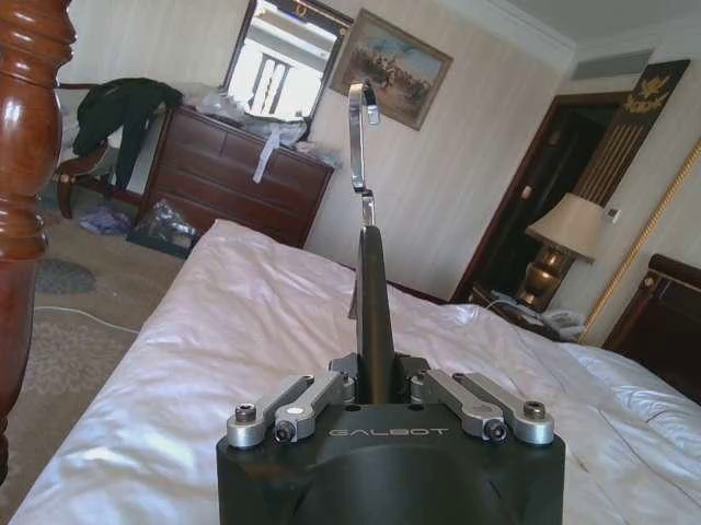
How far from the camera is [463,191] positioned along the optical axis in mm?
3830

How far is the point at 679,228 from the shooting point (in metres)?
2.215

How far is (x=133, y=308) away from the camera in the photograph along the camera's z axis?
2021 millimetres

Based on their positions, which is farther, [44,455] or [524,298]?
[524,298]

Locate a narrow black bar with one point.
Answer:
(372, 316)

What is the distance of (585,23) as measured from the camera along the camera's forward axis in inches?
123.34

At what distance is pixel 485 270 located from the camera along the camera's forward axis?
3.969m

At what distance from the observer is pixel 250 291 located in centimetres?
120.5

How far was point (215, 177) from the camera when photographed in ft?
9.810

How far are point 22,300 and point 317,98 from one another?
10.132 ft

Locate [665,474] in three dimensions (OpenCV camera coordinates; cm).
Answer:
(77.5, 51.2, 105.9)

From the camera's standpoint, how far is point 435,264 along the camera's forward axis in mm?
4022

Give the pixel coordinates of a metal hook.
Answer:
[359, 137]

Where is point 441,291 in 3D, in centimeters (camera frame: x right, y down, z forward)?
(85.4, 22.4, 412.5)

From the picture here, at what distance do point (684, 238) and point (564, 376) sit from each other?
1.280 metres

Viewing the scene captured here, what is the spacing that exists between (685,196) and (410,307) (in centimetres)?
170.1

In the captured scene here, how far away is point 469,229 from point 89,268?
3.018 meters

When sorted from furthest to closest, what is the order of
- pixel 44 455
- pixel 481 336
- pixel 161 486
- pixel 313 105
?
1. pixel 313 105
2. pixel 481 336
3. pixel 44 455
4. pixel 161 486
